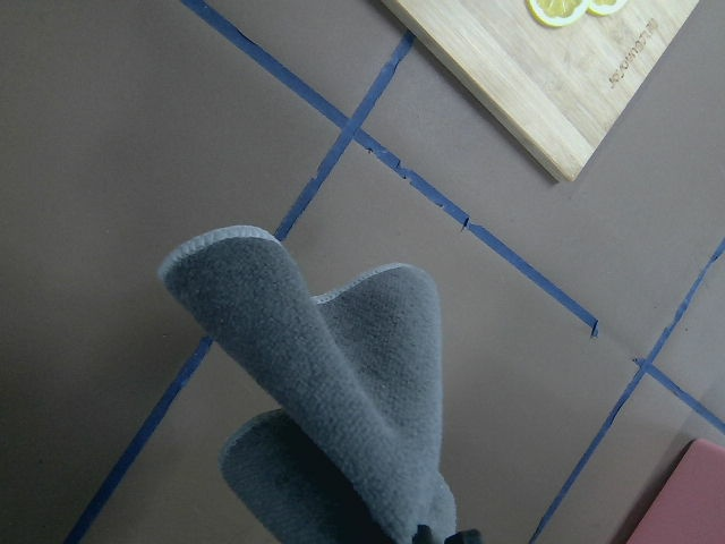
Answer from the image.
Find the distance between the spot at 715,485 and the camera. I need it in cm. 54.4 cm
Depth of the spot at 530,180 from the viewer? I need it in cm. 45.8 cm
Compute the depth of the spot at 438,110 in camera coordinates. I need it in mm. 419 mm
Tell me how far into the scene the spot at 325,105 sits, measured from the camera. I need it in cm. 39.0 cm
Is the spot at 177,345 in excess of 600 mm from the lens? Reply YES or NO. NO
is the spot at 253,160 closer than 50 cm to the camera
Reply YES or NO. YES
